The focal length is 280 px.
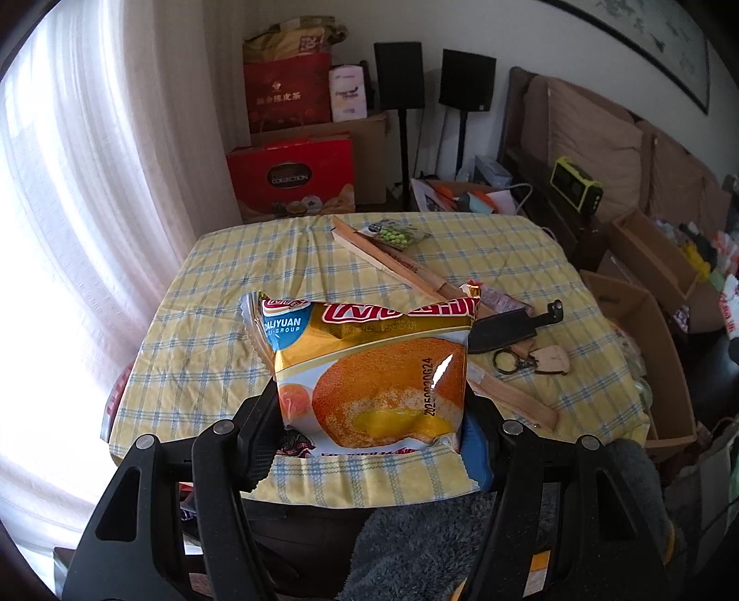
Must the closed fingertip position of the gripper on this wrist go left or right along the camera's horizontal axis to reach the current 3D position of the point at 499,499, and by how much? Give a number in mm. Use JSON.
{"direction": "right", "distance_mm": 31}

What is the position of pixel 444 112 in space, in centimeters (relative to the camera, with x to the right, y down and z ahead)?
(30.1, -72.4, 91.4)

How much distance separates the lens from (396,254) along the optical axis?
34.8cm

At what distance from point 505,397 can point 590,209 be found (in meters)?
0.568

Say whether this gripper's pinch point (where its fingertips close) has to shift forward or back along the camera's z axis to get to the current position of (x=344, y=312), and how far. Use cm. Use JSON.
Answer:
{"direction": "back", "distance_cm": 3.8}

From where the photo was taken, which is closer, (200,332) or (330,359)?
(330,359)

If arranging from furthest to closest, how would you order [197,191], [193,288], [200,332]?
1. [197,191]
2. [193,288]
3. [200,332]

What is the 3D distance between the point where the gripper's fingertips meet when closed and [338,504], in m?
0.127

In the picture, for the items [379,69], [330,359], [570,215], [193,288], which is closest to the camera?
[330,359]

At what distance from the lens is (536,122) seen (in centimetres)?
76.8

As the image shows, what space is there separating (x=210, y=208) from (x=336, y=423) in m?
0.591

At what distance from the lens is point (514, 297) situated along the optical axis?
31.3cm

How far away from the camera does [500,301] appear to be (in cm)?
29.8

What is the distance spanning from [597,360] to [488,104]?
95.2 centimetres

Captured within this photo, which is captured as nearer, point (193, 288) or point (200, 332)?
point (200, 332)

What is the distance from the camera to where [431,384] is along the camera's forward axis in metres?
0.083

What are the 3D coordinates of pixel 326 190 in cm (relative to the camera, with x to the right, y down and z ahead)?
(-10.5, -27.8, 69.9)

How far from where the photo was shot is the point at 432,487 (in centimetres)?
17.5

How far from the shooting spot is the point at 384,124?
663 mm

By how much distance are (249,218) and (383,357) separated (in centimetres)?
76.9

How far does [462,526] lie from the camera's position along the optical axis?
16.2cm

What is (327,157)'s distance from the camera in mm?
631

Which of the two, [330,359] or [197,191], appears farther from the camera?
[197,191]

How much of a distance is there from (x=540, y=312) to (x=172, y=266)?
1.935 feet

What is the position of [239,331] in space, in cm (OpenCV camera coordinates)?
(-14.1, 3.8, 29.2)

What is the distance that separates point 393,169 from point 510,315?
883 mm

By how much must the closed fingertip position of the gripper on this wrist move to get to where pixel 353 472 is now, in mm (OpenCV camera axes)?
(-11, 98, 57)
